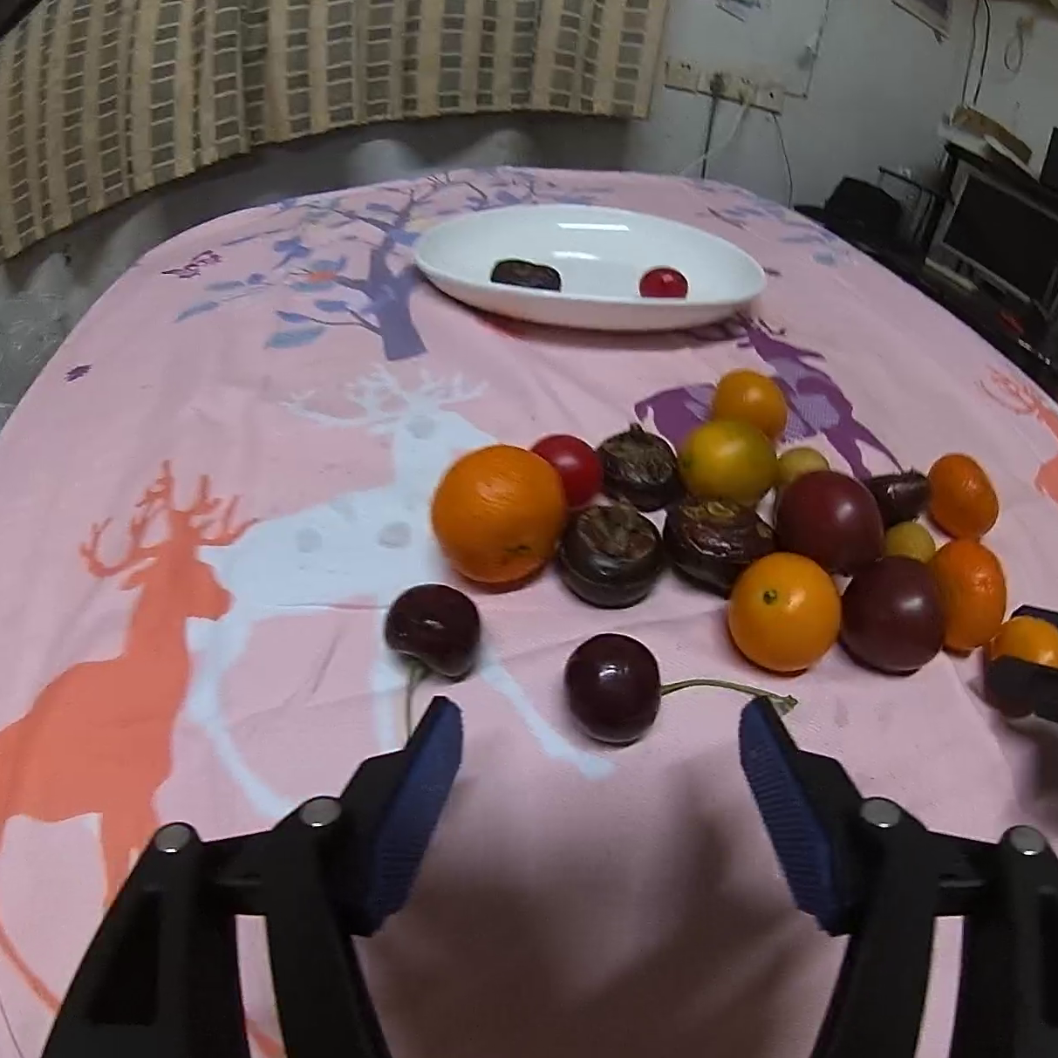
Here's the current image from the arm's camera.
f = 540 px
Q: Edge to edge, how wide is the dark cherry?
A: Roughly 2.7 centimeters
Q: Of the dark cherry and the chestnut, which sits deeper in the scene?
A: The chestnut
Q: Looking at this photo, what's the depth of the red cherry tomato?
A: Roughly 30.6 centimeters
